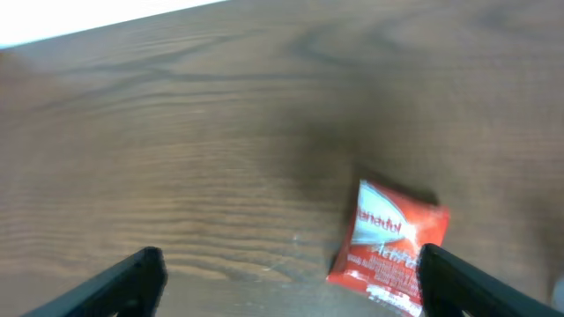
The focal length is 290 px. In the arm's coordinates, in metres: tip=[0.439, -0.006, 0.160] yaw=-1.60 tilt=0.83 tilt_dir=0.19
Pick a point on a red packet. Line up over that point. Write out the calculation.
Red packet: at (398, 224)
Going straight down, the gripper lands at: (325, 261)
Gap right in the picture ≈ 0.058 m
Gap up in the picture ≈ 0.027 m
Picture right, in the arm's axes = (cos(yaw), sin(yaw)) = (cos(-1.60), sin(-1.60)) = (-0.029, -1.000)
Picture up, in the arm's axes = (-sin(yaw), cos(yaw)) = (1.000, -0.029)
Move = gap right * picture right + gap up * picture up = 0.058 * (-0.029, -1.000) + 0.027 * (1.000, -0.029) = (0.025, -0.059) m
Goal = tip + move = (0.439, -0.006) + (0.025, -0.059) = (0.464, -0.065) m
Length of the move = sqrt(0.025^2 + (-0.059)^2) = 0.064 m
Lined up already (within 0.02 m)? 0.064 >= 0.02, so no
